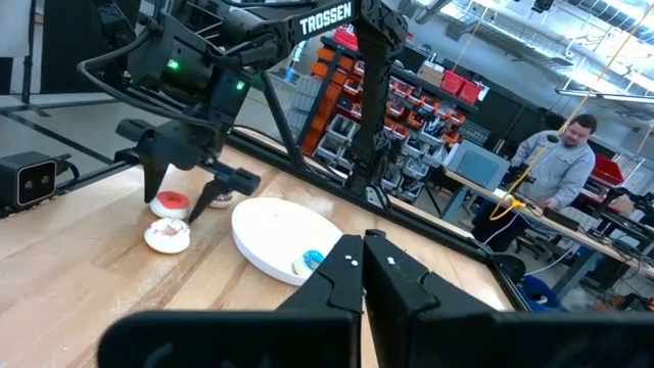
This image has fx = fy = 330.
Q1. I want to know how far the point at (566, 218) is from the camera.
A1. Around 2.287 m.

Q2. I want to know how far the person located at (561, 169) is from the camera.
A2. Around 2.293 m.

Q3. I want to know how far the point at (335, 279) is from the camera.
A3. Around 0.071 m.

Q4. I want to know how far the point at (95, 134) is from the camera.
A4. Around 2.158 m.

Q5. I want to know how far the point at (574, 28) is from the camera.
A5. Around 3.965 m.

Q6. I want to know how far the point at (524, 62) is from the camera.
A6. Around 4.314 m.

